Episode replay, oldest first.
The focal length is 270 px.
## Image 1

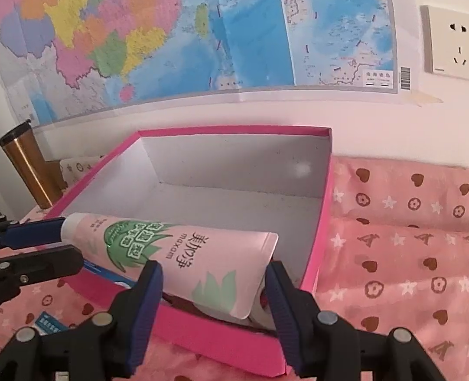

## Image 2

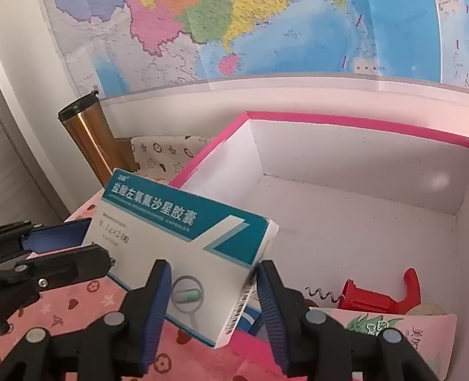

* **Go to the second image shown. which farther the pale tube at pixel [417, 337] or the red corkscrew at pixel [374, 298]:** The red corkscrew.
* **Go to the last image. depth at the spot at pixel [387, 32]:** 21 centimeters.
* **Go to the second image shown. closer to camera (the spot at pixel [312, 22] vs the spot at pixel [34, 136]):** The spot at pixel [312, 22].
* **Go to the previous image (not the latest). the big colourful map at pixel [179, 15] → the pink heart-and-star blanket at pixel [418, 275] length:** 43 centimeters.
